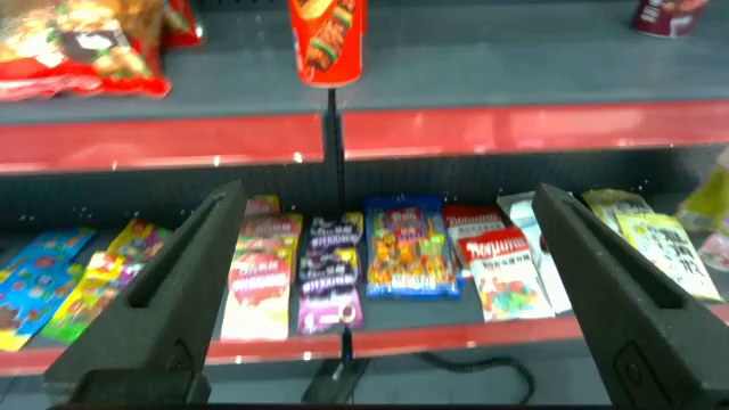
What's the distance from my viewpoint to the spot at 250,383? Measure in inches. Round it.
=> Approx. 37 inches
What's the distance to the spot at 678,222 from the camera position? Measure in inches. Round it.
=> Approx. 30 inches
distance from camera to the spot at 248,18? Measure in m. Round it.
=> Approx. 0.52 meters
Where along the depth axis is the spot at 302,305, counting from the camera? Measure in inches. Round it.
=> Approx. 26 inches
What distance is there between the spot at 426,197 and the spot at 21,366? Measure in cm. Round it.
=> Approx. 83 centimeters
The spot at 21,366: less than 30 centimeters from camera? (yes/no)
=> No
